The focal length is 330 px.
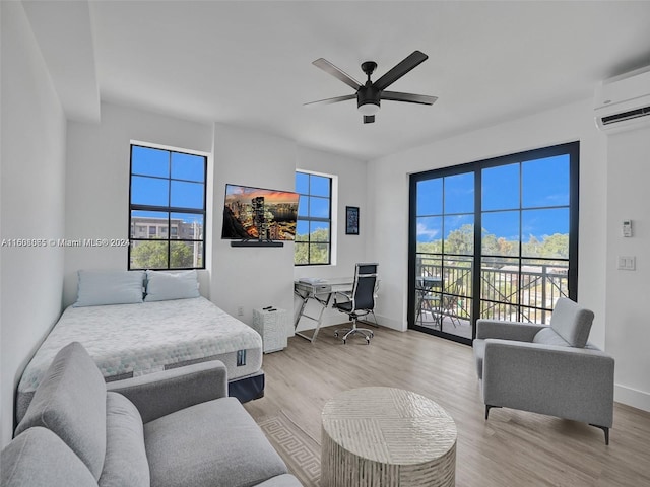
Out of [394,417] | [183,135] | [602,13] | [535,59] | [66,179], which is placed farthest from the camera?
[183,135]

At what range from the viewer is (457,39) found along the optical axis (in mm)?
2266

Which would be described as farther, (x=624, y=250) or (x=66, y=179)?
(x=66, y=179)

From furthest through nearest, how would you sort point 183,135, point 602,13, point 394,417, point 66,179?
point 183,135 > point 66,179 > point 602,13 > point 394,417

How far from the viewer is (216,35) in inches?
89.4

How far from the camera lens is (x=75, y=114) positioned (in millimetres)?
3201

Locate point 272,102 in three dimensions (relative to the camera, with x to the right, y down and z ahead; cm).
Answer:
(-54, -145, 335)

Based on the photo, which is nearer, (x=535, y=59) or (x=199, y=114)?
(x=535, y=59)

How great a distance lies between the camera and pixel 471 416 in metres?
2.50

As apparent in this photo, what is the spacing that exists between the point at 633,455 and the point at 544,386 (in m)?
0.57

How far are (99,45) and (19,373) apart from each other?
2.27m

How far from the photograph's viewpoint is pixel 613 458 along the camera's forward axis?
2.02 m

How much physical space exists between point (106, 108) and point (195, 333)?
2.71m

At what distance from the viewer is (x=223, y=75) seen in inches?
111

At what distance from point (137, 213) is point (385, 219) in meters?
3.51

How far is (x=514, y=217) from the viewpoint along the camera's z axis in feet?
12.6

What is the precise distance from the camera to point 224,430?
1.49 meters

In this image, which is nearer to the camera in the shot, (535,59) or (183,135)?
(535,59)

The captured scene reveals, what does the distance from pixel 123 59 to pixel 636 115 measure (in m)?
4.10

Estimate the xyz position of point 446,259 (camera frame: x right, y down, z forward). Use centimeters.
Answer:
(171, 22, 457)

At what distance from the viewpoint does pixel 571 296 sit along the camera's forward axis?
132 inches

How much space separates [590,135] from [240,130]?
3.78 metres

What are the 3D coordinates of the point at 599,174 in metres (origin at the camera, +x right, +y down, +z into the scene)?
(2.58, -0.65, 3.05)
